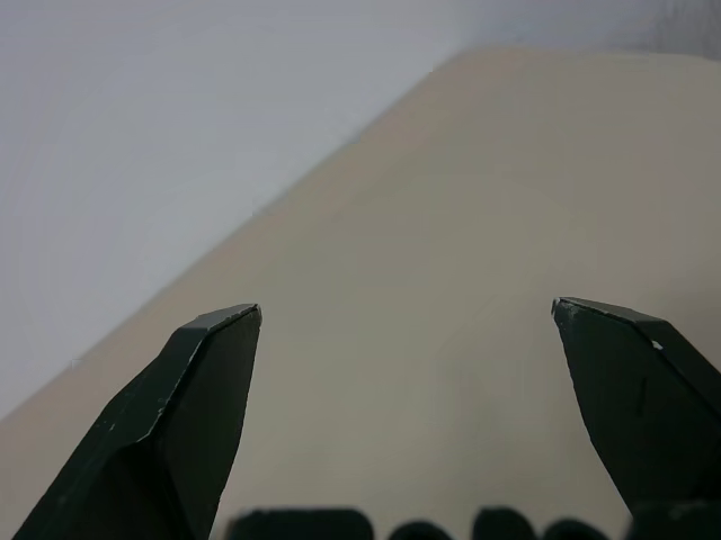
Prompt: Camera distance of the point at (233, 235)?
Response: 21.5 inches

Prompt: Is the camera more than 9.7 inches away from the point at (288, 134)?
Response: yes

Prompt: Estimate depth: the point at (571, 307).
Response: 3.8 inches

